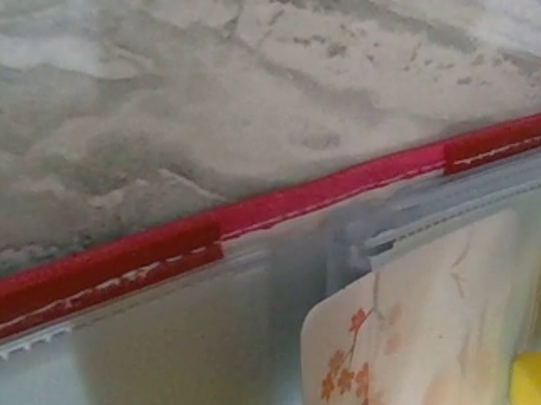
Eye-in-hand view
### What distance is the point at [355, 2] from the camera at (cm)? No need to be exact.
Maybe 9 cm.

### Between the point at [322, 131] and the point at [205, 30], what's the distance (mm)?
roughly 23 mm

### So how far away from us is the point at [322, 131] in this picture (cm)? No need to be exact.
Its depth is about 9 cm.

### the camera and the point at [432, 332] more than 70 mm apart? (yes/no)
yes

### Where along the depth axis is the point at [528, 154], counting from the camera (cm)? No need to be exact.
Its depth is about 12 cm.

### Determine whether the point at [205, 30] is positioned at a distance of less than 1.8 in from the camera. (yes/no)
no

